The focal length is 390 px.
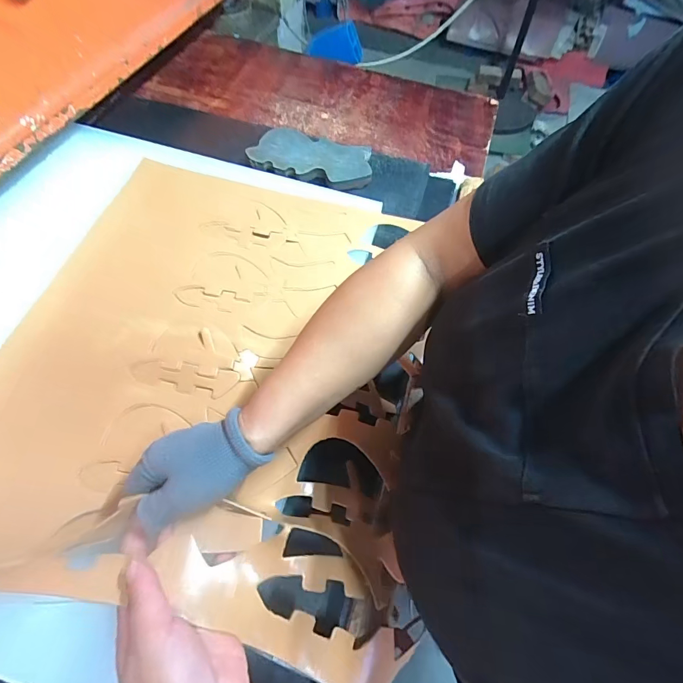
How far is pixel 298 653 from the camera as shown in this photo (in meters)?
0.291

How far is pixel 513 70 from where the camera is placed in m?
1.955

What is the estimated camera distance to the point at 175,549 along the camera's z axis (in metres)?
0.289

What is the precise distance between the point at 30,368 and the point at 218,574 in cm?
28.1

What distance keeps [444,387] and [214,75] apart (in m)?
0.825

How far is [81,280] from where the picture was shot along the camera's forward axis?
44.3 cm

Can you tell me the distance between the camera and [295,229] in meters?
0.524

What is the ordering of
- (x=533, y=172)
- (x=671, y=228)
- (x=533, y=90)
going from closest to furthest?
(x=671, y=228), (x=533, y=172), (x=533, y=90)

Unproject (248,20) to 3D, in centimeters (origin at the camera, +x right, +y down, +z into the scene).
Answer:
(-21.2, -73.5, 88.9)

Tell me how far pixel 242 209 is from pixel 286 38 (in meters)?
1.217

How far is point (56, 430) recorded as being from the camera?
0.372 m

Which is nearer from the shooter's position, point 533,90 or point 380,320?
point 380,320

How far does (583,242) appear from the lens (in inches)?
7.48

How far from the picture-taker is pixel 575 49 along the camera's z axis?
2.118 m

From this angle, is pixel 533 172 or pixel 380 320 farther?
pixel 380 320

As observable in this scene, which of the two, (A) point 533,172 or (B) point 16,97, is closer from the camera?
(A) point 533,172

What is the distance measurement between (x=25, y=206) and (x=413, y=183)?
0.609m

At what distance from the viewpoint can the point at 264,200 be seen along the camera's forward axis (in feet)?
1.791

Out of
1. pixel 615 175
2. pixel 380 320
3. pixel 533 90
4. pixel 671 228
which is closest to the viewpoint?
pixel 671 228

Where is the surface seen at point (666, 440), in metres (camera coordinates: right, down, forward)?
(0.124, 0.038, 0.148)

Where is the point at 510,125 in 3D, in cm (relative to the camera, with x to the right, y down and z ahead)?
(84.6, -108.0, 194.5)

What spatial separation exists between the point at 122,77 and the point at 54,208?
0.230 m

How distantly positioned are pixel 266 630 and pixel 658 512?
271mm
